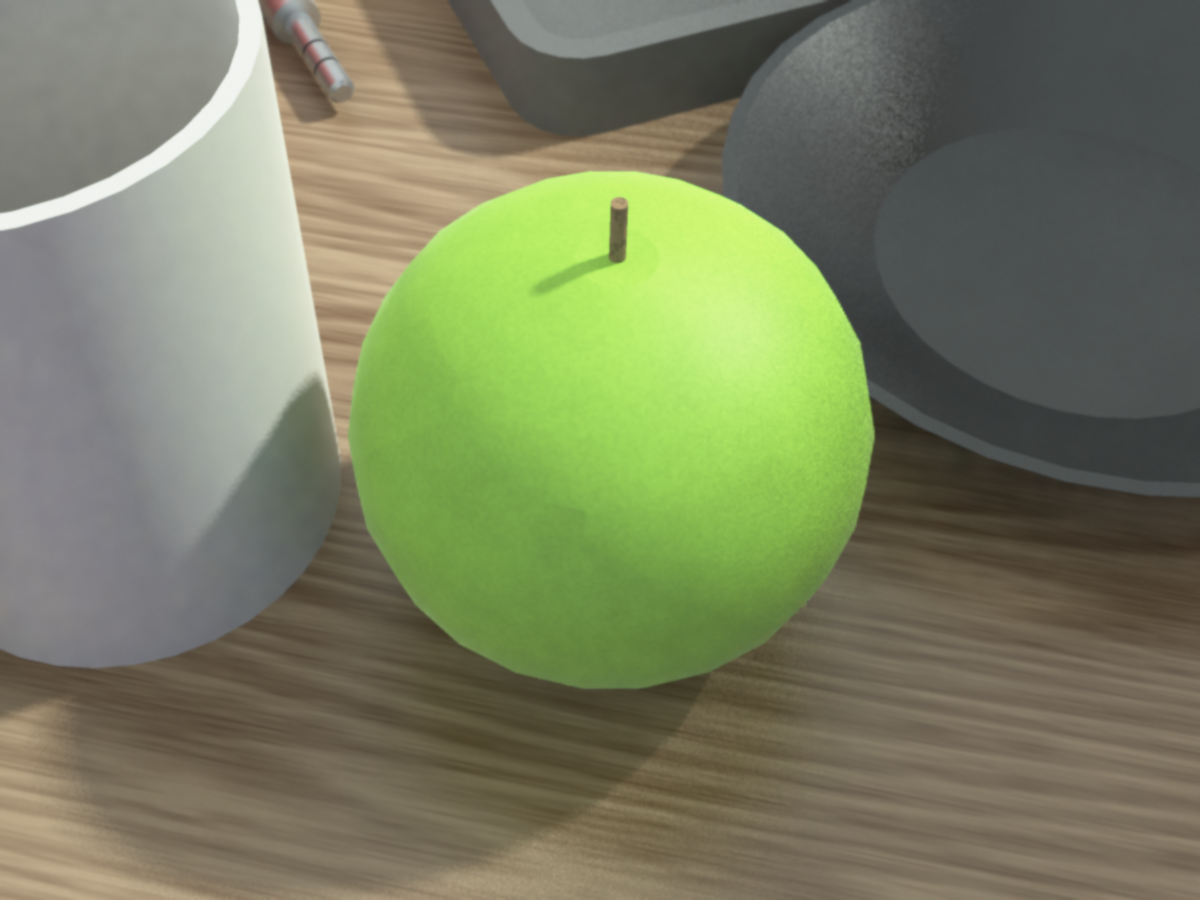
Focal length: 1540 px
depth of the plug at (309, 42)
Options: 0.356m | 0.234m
0.356m
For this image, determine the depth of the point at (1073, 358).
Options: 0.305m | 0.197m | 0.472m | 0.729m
0.305m
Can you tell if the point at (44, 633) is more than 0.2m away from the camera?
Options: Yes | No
Yes
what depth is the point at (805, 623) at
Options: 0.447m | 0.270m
0.270m
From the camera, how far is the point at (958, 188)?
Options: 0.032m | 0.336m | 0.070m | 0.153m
0.336m
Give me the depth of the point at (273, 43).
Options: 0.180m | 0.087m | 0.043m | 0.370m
0.370m
